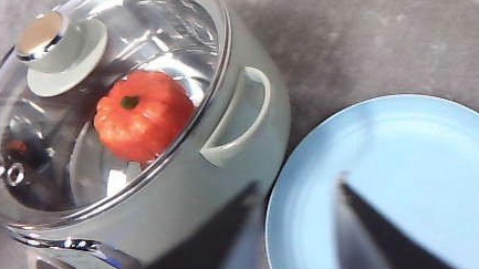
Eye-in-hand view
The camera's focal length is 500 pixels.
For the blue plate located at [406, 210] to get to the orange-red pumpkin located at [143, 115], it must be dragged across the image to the left.
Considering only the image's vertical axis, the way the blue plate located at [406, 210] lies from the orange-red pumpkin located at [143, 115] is down.
